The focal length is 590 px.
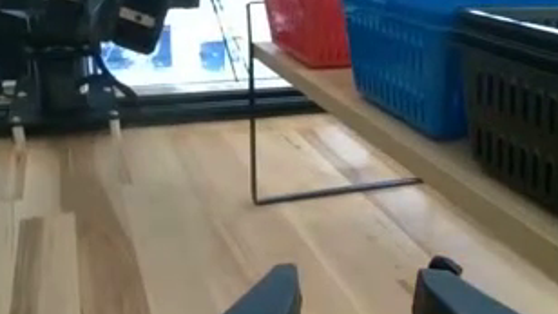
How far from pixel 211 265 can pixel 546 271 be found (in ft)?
0.94

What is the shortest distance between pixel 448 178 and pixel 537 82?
0.204ft

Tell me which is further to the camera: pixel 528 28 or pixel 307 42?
pixel 307 42

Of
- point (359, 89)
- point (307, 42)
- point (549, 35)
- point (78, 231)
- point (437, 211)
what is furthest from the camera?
point (437, 211)

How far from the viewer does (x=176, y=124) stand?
0.76 m

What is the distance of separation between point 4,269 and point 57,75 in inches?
12.46

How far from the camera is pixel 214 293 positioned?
0.41 m

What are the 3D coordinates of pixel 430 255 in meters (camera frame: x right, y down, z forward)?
(0.124, 0.080, 0.474)

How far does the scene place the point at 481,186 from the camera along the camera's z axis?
240 millimetres

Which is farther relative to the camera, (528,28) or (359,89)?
(359,89)

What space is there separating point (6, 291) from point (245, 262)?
0.17 metres

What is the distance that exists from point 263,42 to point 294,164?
6.98 inches

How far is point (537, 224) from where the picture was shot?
0.686ft

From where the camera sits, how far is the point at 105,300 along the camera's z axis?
1.311ft

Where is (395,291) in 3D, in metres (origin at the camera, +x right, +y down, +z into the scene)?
(0.085, 0.098, 0.421)

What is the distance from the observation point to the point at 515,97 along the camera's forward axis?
22.1cm

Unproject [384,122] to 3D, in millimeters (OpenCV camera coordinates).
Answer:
(58, -18, 318)

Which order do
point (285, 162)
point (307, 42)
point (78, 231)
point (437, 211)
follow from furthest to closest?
1. point (285, 162)
2. point (437, 211)
3. point (78, 231)
4. point (307, 42)

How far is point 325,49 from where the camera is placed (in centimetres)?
42.4

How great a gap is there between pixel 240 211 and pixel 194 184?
0.243ft

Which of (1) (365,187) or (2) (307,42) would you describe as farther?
(1) (365,187)

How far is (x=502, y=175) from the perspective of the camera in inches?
9.47

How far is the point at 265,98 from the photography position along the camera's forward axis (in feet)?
2.73
